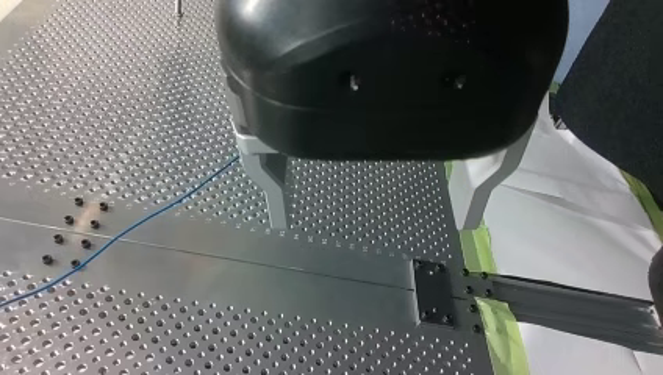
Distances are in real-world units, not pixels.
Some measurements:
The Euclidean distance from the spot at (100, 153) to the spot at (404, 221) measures 446 mm.
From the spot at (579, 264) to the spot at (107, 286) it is 691 mm.
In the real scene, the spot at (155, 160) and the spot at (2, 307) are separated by 268 mm, point to point.
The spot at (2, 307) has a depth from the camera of 490 mm.
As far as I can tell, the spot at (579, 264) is 771 mm from the camera.
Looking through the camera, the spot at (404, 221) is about 729 mm away.
